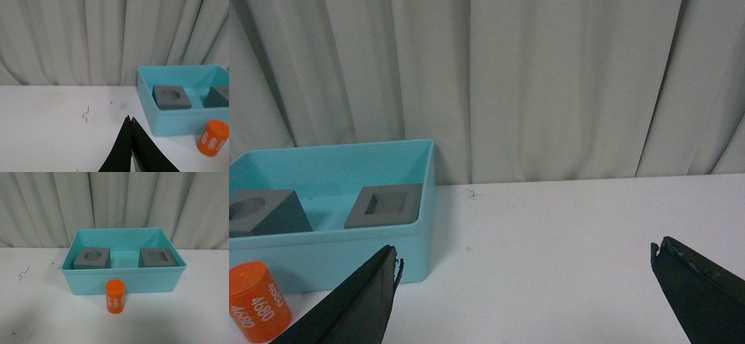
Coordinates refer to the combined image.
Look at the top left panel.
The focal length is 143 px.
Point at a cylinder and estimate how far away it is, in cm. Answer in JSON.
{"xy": [212, 138], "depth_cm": 31.1}
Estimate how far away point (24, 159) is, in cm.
33.7
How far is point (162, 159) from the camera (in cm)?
6.3
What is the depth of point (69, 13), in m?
0.425
